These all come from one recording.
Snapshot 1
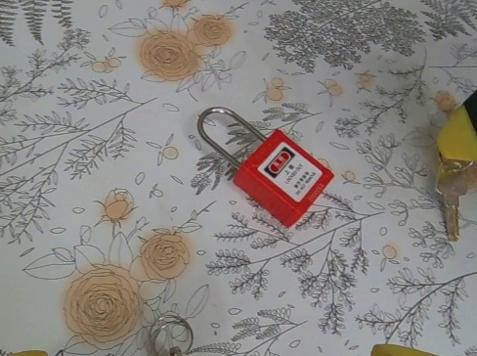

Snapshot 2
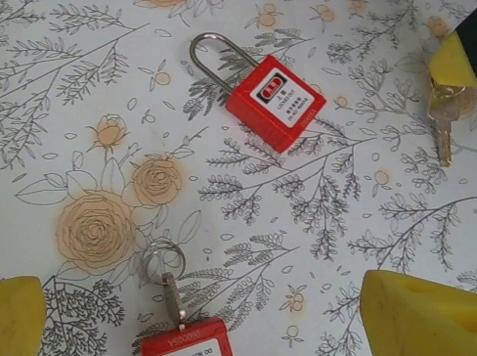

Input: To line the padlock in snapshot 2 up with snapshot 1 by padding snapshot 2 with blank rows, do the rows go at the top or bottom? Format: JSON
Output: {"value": "top"}
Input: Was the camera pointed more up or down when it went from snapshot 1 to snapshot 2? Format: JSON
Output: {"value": "down"}
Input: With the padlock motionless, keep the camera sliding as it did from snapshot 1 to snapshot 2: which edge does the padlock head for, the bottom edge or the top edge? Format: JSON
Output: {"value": "the top edge"}
